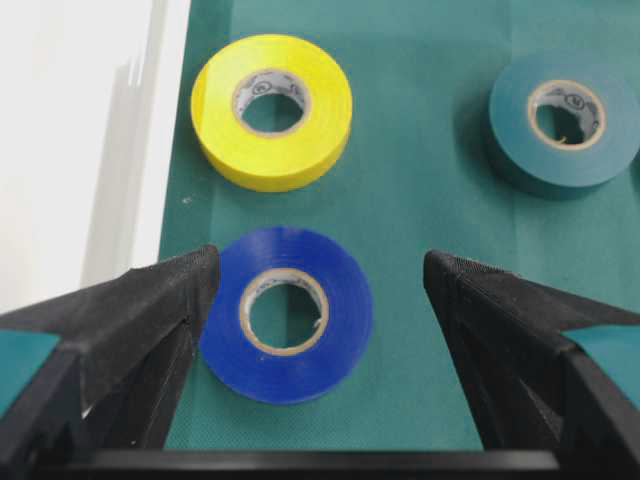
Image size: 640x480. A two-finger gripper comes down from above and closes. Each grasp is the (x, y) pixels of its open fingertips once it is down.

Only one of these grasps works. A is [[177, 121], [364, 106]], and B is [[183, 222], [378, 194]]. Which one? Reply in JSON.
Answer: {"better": "A", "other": "slips"}

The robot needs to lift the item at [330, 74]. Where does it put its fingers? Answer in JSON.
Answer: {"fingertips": [[177, 121], [365, 114]]}

